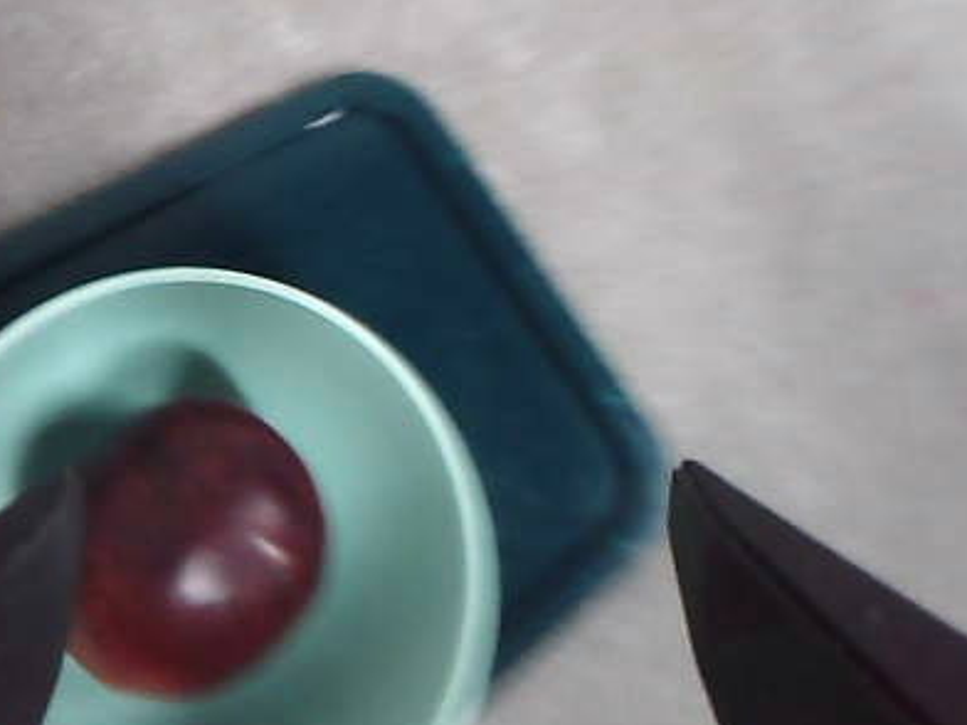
### If the end effector travels 4 centimetres straight along where it's pointed, does it stop short of the bowl @ (413, 602)? (yes/no)
yes

### From the wrist cam's point of view, where is the bowl @ (413, 602) relative to the gripper's aim, horizontally and vertically? (in centimetres) Round it. Don't use digits.
right: one centimetre, then down: ten centimetres

